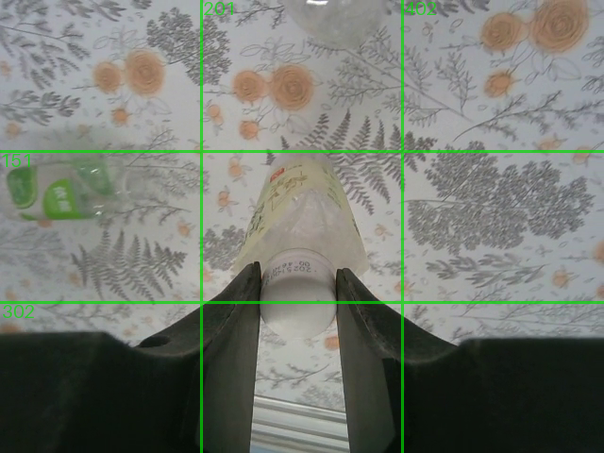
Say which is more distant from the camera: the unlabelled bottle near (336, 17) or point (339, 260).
unlabelled bottle near (336, 17)
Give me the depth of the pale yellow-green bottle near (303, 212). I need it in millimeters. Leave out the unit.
174
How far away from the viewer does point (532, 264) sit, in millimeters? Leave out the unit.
349
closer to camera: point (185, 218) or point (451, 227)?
point (451, 227)
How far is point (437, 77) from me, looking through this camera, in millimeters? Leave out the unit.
311
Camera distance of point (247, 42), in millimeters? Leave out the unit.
331
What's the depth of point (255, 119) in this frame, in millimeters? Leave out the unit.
353
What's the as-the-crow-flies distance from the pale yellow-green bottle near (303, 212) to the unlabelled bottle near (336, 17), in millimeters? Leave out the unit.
219
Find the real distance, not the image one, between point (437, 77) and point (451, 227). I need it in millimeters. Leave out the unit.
136
